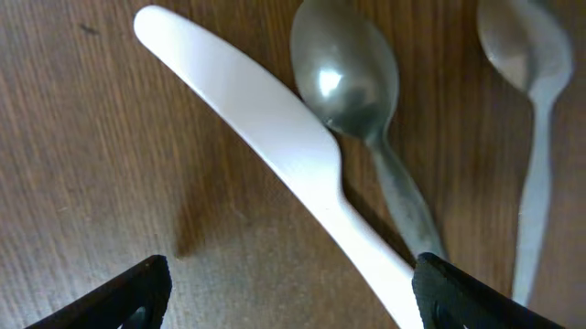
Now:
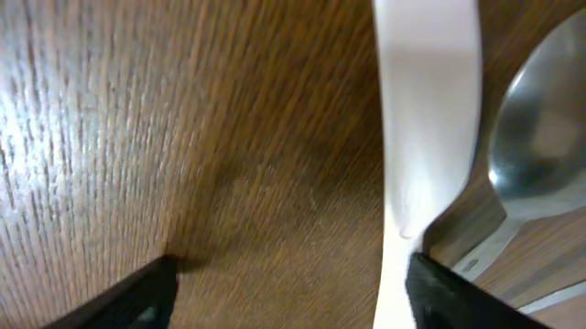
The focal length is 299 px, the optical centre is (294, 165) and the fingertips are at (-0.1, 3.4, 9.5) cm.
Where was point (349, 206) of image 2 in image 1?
[271, 207]
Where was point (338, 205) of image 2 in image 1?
[262, 210]
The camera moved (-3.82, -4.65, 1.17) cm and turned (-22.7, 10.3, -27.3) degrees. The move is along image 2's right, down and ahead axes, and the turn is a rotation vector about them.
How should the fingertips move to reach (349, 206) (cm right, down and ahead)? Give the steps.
In image 1: (271, 207)
Lens distortion: small
Without the rotation = (271, 207) rotated by (22.7, -10.3, 27.3) degrees = (227, 60)
Parallax in y = 60 - 206 = -146 px
Pixels from centre = 60 - 165 = -105 px
Depth = (focal length * move down - pixels from centre * move ahead) / parallax = (299 * (-4.65) - (-105) * 1.17) / (-146) = (-1390.35 - (-122.85)) / (-146) = -1267.5 / (-146) = 8.7 cm
Right of the camera = (x - centre x) * depth / focal length = (349 - 294) * 8.7 / 299 = 1.6 cm
Down from the camera = (y - centre y) * depth / focal length = (206 - 165) * 8.7 / 299 = 1.2 cm
From the fingertips = (right, down, depth) - fingertips = (1.6, 1.2, 8.7) - (-0.1, 3.4, 9.5) = (1.7, -2.2, -0.8) cm
Between the fingers? no
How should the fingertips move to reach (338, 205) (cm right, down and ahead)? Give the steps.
In image 1: (262, 210)
Lens distortion: small
Without the rotation = (262, 210) rotated by (22.7, -10.3, 27.3) degrees = (216, 58)
Parallax in y = 58 - 205 = -147 px
Pixels from centre = 58 - 165 = -107 px
Depth = (focal length * move down - pixels from centre * move ahead) / parallax = (299 * (-4.65) - (-107) * 1.17) / (-147) = (-1390.35 - (-125.19)) / (-147) = -1265.16 / (-147) = 8.6 cm
Right of the camera = (x - centre x) * depth / focal length = (338 - 294) * 8.6 / 299 = 1.3 cm
Down from the camera = (y - centre y) * depth / focal length = (205 - 165) * 8.6 / 299 = 1.2 cm
From the fingertips = (right, down, depth) - fingertips = (1.3, 1.2, 8.6) - (-0.1, 3.4, 9.5) = (1.4, -2.2, -0.9) cm
Between the fingers? no
